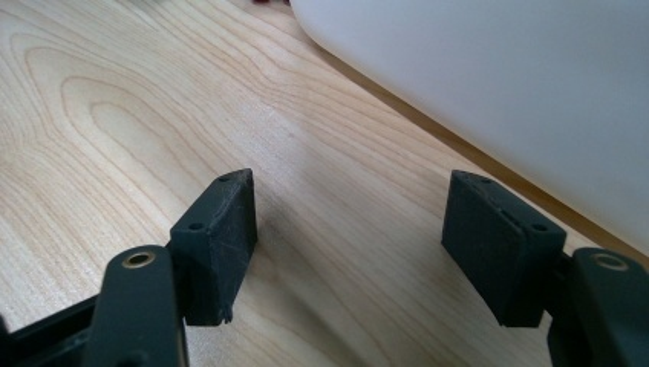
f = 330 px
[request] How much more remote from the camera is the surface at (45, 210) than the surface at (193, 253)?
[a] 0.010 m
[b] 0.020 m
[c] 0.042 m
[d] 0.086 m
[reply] [c]
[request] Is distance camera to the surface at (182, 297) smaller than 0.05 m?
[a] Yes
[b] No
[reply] [b]
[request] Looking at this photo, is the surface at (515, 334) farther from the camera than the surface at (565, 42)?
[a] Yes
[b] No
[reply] [a]
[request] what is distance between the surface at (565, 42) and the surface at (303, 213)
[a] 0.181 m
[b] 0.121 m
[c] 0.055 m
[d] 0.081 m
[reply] [d]
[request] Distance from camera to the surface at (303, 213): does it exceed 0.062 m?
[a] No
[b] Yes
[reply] [b]
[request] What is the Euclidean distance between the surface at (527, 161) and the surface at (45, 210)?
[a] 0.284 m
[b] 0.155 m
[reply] [b]
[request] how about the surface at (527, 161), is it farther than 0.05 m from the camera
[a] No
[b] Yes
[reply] [b]
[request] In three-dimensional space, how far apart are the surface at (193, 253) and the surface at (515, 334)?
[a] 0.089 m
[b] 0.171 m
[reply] [a]
